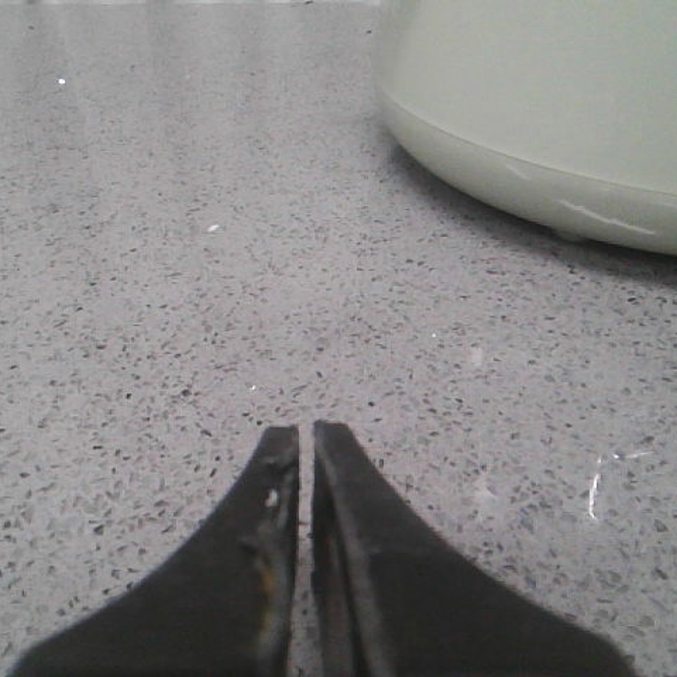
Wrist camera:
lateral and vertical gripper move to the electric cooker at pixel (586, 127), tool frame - 9.1 cm to the right; 4.8 cm up
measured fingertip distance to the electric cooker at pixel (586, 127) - 16.6 cm
